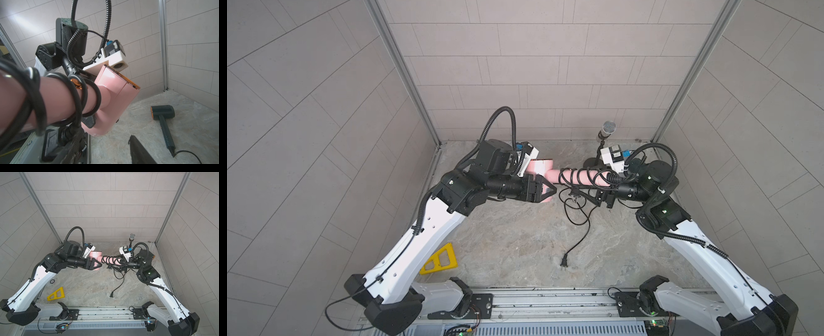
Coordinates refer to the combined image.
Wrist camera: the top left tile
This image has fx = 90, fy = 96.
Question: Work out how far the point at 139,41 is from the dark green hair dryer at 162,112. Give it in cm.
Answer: 49.7 cm

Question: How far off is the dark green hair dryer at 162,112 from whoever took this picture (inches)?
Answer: 21.5 in

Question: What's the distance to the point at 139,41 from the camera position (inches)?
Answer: 29.1 in

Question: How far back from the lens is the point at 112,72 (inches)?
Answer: 5.9 in

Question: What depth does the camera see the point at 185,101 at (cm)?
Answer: 65.0 cm

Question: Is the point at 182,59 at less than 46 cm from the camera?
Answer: no

